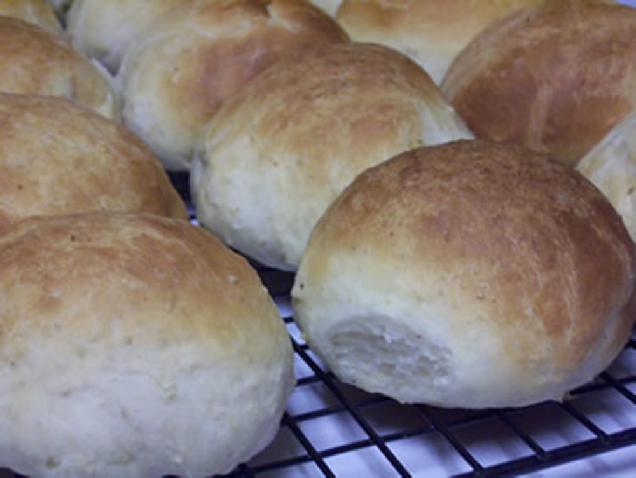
> Find the depth of the baked good seen at <309, 142>. [m]
0.408 m
